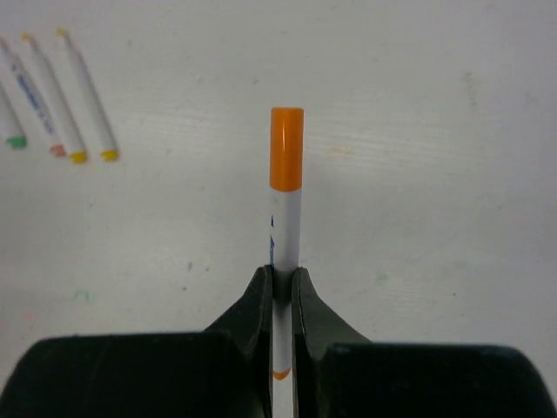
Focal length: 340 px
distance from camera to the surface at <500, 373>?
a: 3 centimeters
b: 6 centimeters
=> a
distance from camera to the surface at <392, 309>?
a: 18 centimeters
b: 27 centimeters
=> b
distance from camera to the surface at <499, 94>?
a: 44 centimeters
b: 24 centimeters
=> b
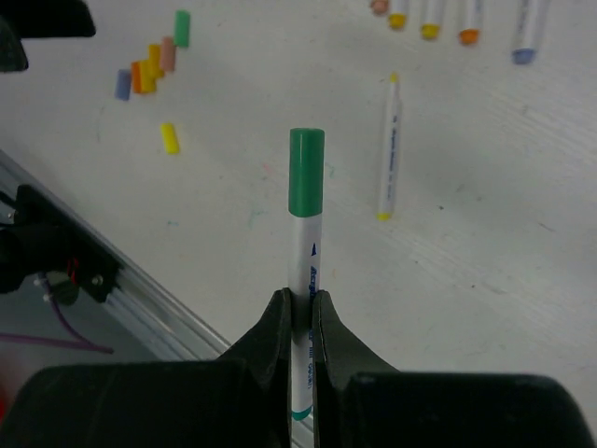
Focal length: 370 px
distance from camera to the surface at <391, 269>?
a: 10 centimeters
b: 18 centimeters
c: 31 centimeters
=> c
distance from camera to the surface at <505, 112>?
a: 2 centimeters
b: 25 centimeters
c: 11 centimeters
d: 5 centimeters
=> b
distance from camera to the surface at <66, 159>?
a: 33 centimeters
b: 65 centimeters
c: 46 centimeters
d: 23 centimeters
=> c
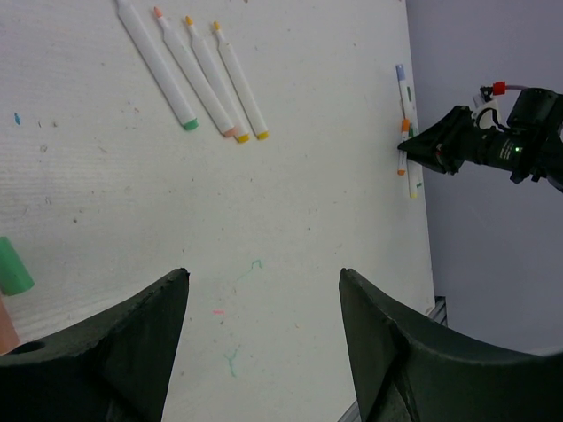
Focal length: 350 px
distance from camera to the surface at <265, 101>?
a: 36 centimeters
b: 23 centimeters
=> a
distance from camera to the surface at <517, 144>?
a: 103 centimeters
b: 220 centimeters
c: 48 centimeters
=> c
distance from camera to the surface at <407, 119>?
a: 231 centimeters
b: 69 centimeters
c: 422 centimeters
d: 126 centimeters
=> b
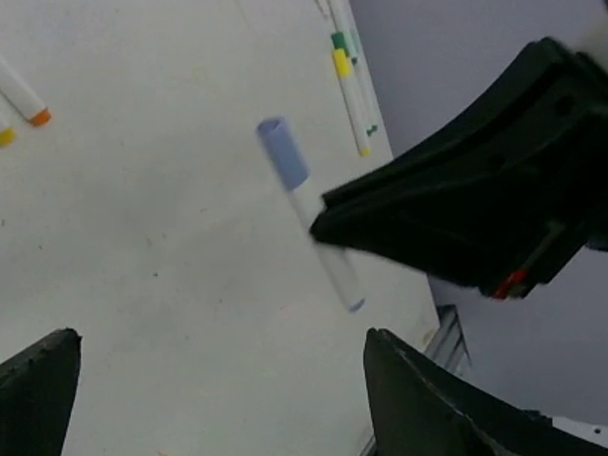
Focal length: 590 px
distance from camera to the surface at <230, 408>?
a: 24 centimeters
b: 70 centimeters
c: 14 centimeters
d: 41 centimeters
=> d
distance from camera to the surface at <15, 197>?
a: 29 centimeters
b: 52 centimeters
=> a
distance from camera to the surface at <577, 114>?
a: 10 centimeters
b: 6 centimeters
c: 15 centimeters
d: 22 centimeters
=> d
